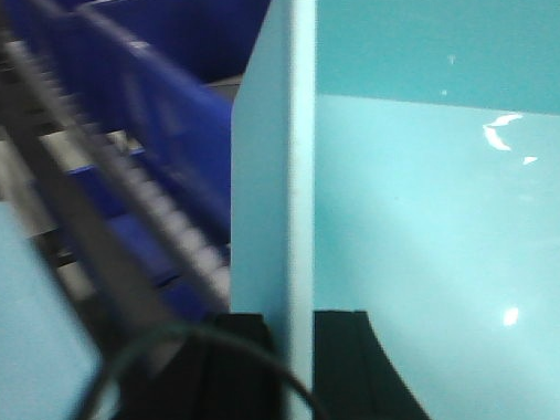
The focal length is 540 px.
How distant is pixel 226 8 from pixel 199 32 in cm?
5.4

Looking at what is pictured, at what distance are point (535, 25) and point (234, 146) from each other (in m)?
0.127

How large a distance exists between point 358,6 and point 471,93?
0.230 ft

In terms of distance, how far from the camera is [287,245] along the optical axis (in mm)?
107

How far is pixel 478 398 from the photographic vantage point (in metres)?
0.194

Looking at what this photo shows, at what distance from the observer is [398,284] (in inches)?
8.25

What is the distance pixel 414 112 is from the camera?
0.777 ft

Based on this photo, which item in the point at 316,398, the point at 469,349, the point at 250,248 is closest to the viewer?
the point at 316,398

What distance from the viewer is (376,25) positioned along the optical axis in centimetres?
20.4

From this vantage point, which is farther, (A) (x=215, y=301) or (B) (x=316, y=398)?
(A) (x=215, y=301)

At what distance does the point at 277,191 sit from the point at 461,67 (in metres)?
0.139

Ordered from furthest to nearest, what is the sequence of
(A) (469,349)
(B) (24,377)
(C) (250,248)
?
(B) (24,377) > (A) (469,349) > (C) (250,248)

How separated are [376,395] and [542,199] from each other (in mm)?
173

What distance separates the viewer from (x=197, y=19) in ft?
2.440

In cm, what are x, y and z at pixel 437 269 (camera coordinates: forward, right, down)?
(21.3, 6.1, 2.3)

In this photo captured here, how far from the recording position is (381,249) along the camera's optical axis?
0.215m

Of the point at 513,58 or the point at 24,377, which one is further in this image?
the point at 24,377

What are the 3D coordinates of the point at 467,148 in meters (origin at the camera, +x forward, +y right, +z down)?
(0.232, 0.079, -0.026)

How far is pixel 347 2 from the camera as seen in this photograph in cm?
19.3

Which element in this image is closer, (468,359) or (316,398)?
(316,398)

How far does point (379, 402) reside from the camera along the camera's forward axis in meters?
0.082

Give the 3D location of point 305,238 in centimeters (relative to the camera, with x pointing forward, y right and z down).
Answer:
(10.5, 0.5, 0.5)

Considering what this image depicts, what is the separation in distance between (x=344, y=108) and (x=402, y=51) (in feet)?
0.110
